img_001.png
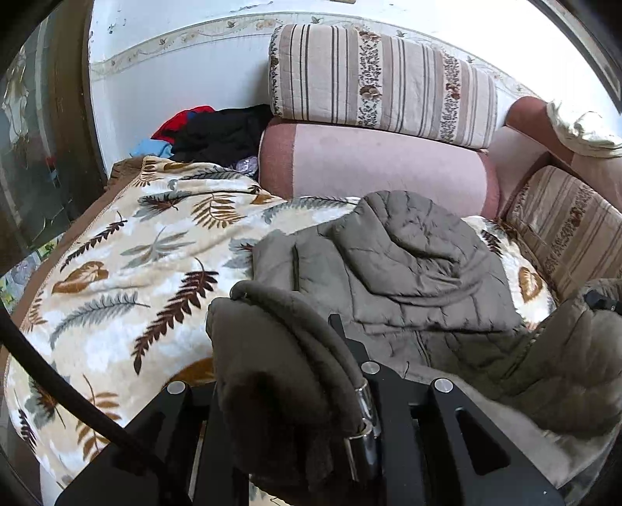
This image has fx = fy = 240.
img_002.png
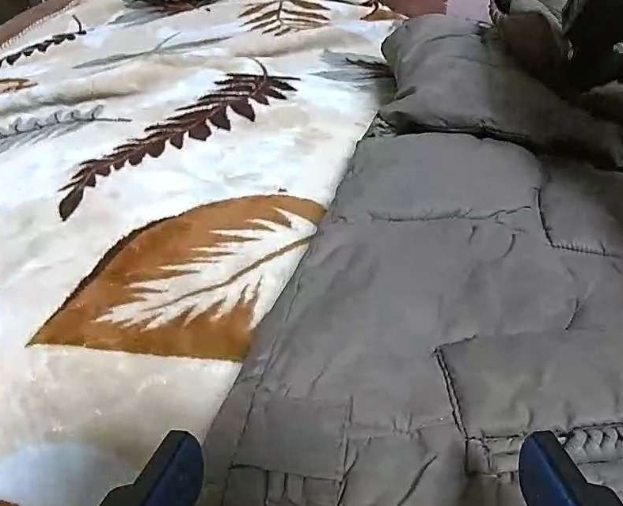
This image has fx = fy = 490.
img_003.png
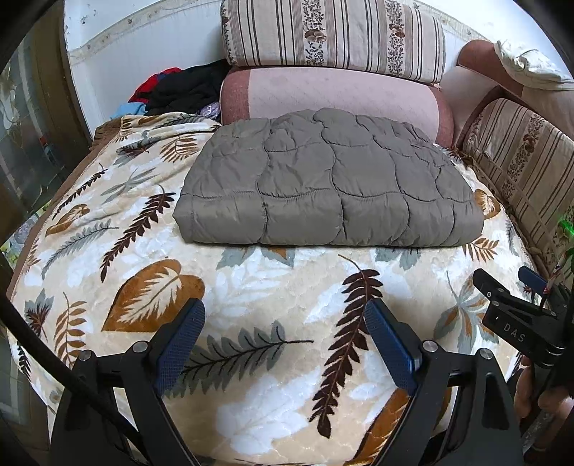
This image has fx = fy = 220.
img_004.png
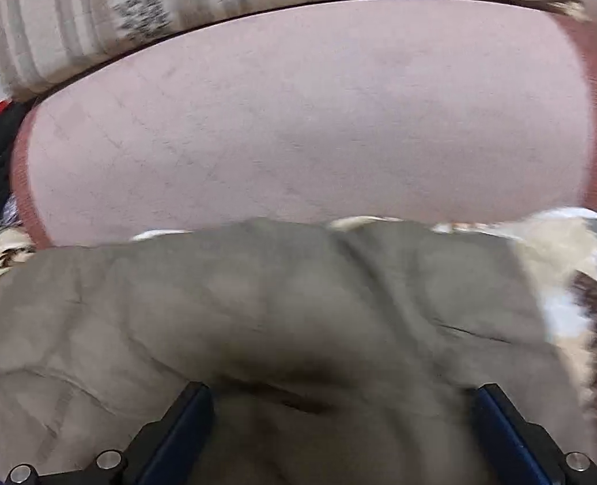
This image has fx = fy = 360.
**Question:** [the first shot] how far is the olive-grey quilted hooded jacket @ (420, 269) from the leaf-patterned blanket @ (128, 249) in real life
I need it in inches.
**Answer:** The distance is about 22.5 in.

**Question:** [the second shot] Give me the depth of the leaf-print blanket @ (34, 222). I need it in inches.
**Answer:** The leaf-print blanket @ (34, 222) sits about 9.7 in away.

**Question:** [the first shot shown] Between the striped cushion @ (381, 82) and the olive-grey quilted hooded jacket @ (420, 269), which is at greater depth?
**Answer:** The striped cushion is farther.

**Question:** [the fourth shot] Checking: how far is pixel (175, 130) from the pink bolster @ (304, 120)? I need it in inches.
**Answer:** The distance is about 4.8 in.

